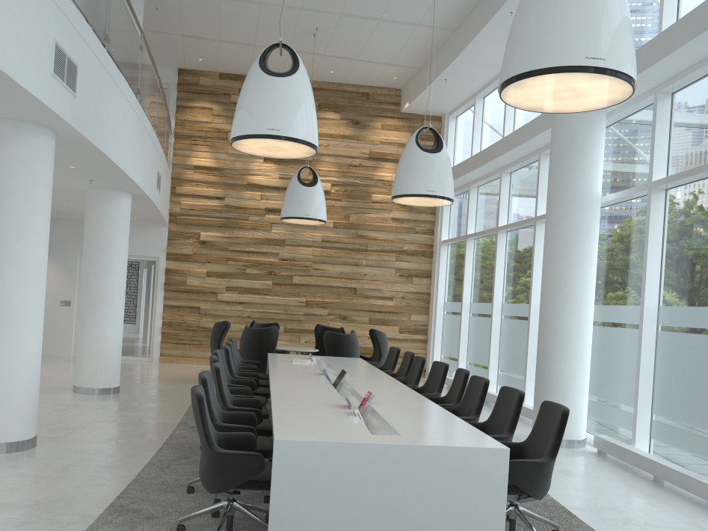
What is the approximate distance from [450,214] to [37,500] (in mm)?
11950

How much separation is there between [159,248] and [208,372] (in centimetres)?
1029

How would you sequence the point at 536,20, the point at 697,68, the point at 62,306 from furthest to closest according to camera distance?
1. the point at 62,306
2. the point at 697,68
3. the point at 536,20

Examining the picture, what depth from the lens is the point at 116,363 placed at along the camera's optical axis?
9.99 meters

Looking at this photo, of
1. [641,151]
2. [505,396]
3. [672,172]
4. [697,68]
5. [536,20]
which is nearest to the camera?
[536,20]

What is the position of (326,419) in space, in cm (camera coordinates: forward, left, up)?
(480, 20, -113)

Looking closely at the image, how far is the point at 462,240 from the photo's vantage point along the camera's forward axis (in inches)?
563

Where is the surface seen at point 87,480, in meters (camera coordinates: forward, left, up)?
(5.35, 2.20, -1.77)

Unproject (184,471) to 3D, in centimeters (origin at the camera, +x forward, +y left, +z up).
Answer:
(577, 151, -183)

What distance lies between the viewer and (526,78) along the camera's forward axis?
430 cm

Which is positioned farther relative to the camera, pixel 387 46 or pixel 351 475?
pixel 387 46

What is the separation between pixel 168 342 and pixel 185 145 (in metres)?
4.51

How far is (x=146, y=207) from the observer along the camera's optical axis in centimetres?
1194

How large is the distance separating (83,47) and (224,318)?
30.2ft

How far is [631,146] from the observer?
8.47 m

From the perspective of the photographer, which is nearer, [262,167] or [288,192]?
[288,192]

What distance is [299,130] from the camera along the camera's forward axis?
6349 mm

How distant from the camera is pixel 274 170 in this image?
50.5ft

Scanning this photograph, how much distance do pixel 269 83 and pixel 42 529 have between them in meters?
4.24

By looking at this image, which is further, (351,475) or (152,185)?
(152,185)

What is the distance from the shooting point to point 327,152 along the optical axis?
15523 millimetres

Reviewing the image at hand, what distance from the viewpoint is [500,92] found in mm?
4575

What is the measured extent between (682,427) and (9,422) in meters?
6.70
